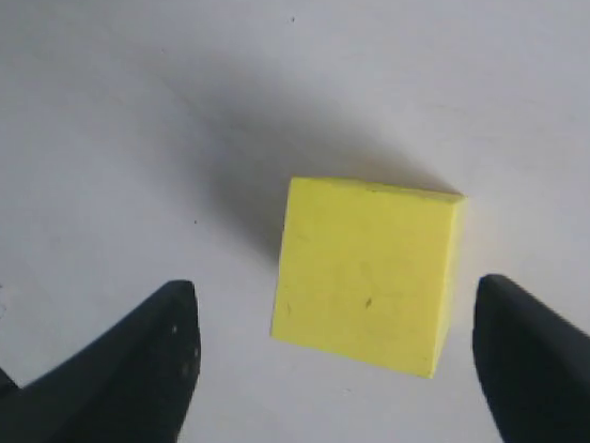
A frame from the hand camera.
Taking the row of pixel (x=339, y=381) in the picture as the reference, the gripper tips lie above it.
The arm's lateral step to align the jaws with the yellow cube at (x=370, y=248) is 1.3 cm right.
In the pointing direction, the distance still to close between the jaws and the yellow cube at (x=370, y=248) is 6.1 cm.
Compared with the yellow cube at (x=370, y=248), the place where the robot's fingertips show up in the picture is lower.
